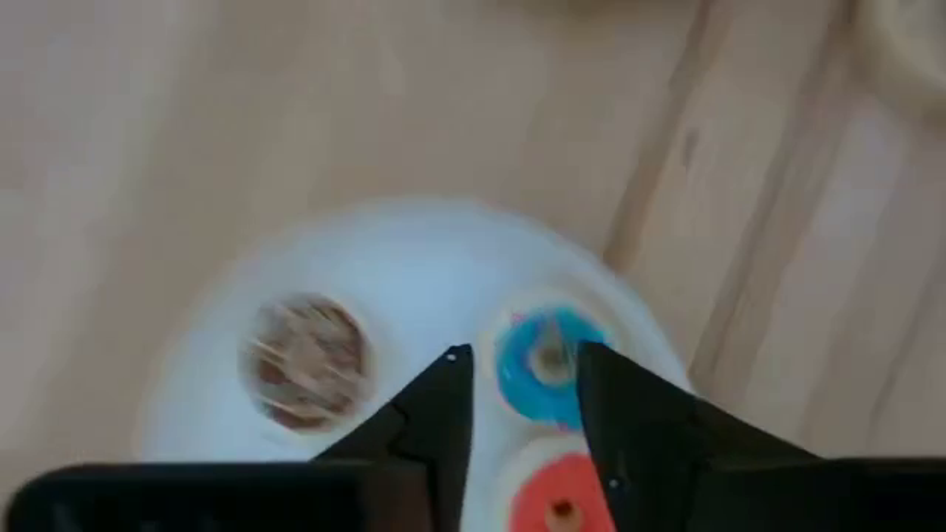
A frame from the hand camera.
1. Tell me how far into the scene the small red donut at (559, 506) sits, measured from the camera.
A. 15.9 centimetres B. 28.7 centimetres
A
2. Tell me how far it is between the white plate at (399, 281) and the small blue donut at (541, 359).
A. 19.2 centimetres B. 8.6 centimetres C. 12.8 centimetres D. 5.7 centimetres
D
3. Do you know how wide the small brown donut at (308, 359) is?
A. 7.7 centimetres B. 4.3 centimetres
B
